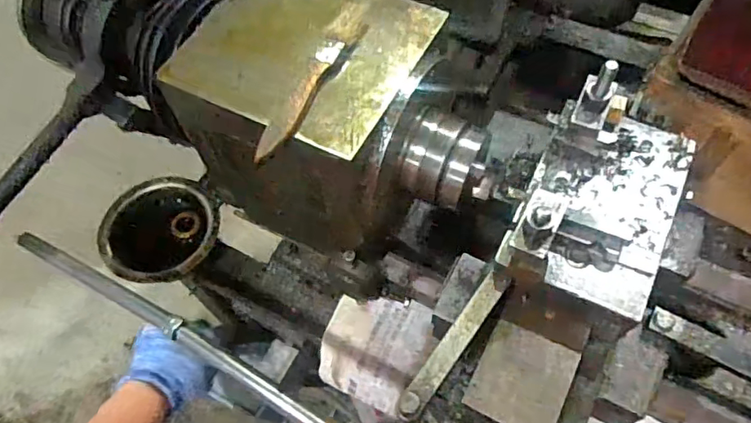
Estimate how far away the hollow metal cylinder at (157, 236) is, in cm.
63.2
